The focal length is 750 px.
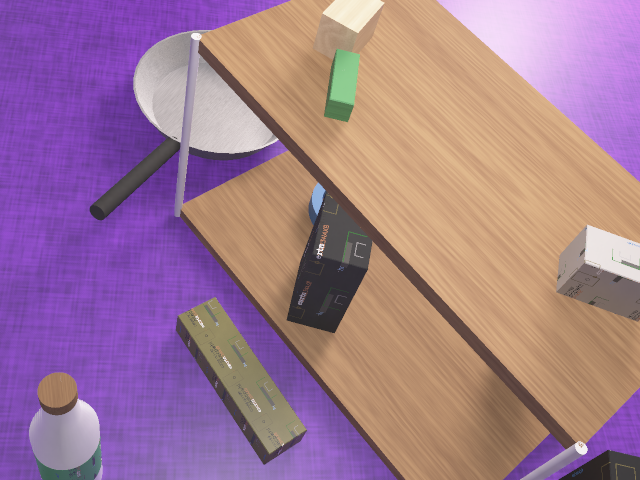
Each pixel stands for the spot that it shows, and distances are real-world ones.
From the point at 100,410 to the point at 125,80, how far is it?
1.656ft

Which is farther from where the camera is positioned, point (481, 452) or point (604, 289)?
point (481, 452)

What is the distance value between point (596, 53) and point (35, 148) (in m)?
0.997

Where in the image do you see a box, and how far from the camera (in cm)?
[329,269], 81.1 cm

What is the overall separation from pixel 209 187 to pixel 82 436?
45.0 centimetres

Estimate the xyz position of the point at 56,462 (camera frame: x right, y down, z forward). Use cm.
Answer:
(-23.1, 19.5, 65.7)

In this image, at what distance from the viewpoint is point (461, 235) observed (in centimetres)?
67.5

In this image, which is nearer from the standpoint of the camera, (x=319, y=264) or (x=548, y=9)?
(x=319, y=264)

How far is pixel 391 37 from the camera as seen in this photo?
80.5 centimetres

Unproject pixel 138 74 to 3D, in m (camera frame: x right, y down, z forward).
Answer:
(-0.256, -0.234, 1.055)

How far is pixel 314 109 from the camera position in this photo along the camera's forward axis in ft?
2.367

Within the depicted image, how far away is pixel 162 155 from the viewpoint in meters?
0.976

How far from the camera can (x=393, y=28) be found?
0.814 meters

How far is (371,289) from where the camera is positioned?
971mm

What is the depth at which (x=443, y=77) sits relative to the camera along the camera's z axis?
788 mm

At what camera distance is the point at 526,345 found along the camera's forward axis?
0.625 meters

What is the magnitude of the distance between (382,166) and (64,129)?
530 mm

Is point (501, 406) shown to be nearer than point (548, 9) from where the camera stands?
Yes
